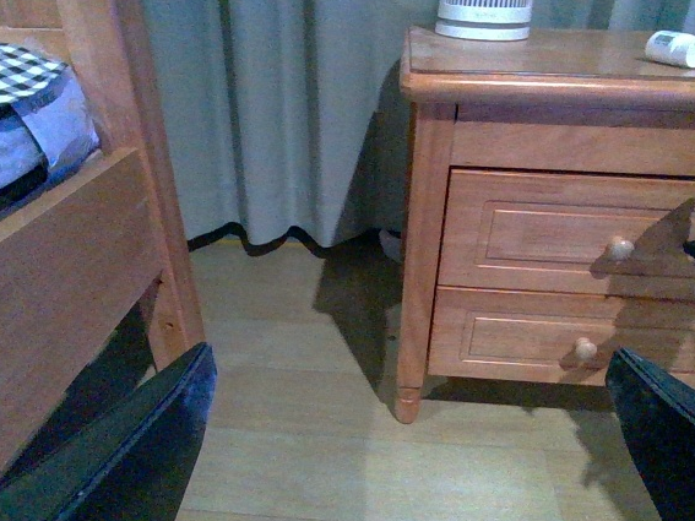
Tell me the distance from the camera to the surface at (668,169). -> 45.6 cm
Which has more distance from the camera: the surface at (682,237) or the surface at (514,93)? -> The surface at (682,237)
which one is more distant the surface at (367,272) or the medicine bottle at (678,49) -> The surface at (367,272)
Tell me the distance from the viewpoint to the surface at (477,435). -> 66.7 cm
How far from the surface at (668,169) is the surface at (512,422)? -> 39.8 cm
